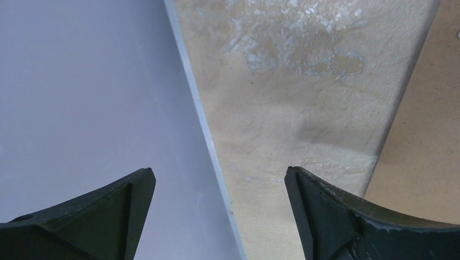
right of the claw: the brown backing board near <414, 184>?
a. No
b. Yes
b
